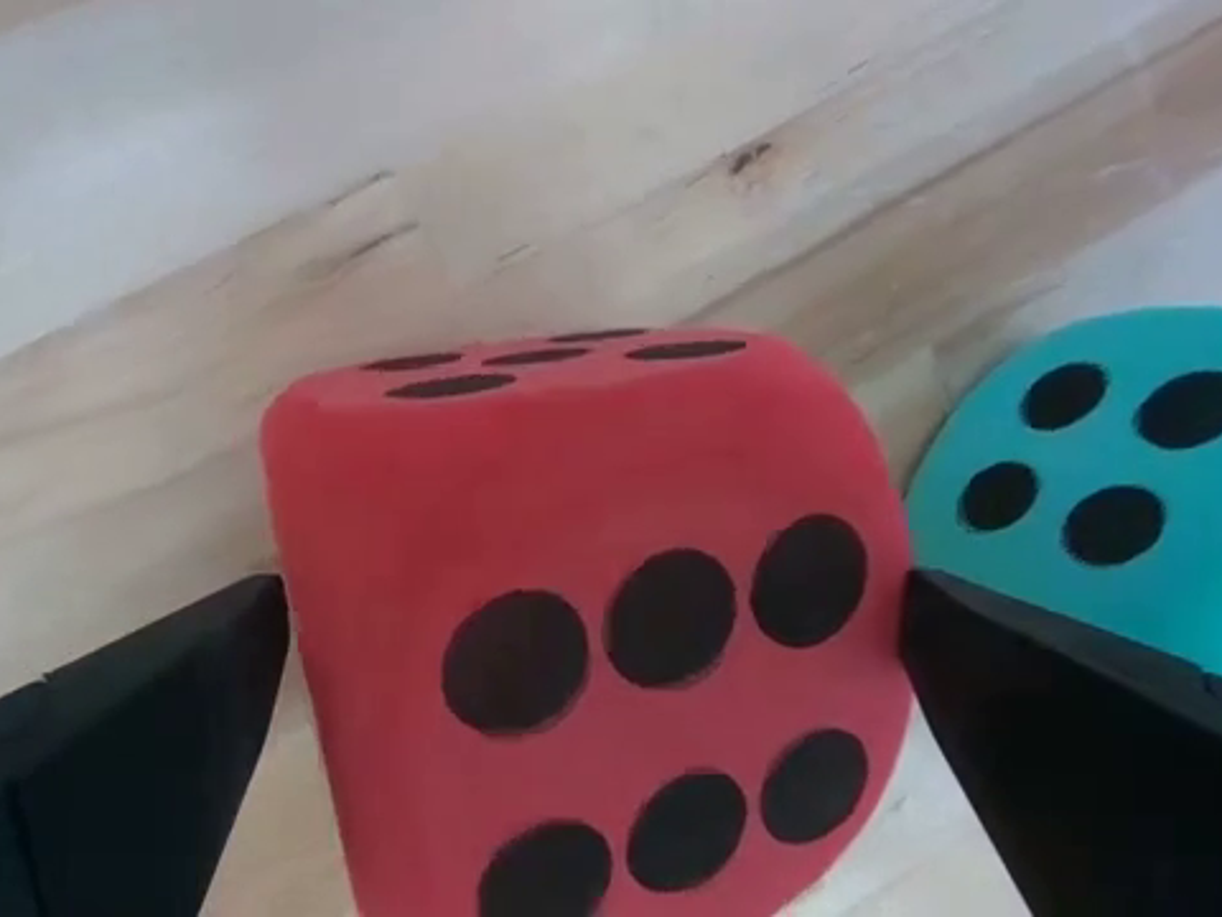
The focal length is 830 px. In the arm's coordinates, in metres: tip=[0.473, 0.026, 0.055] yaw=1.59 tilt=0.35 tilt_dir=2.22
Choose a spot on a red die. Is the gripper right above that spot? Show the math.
Red die: at (596, 635)
Spot straight below the gripper: (602, 610)
Error right in the picture: about -0.008 m
Error up in the picture: about 0.003 m
Picture right, in the arm's axes = (cos(yaw), sin(yaw)) = (cos(1.59), sin(1.59)) = (-0.019, 1.000)
Picture up, in the arm's axes = (-sin(yaw), cos(yaw)) = (-1.000, -0.019)
Move = error right * picture right + error up * picture up = -0.008 * (-0.019, 1.000) + 0.003 * (-1.000, -0.019) = (-0.003, -0.008) m
Goal = tip + move = (0.473, 0.026) + (-0.003, -0.008) = (0.470, 0.018) m
Distance to move = sqrt((-0.003)^2 + (-0.008)^2) = 0.009 m
Lined up (within 0.02 m)? 0.009 < 0.02, so yes
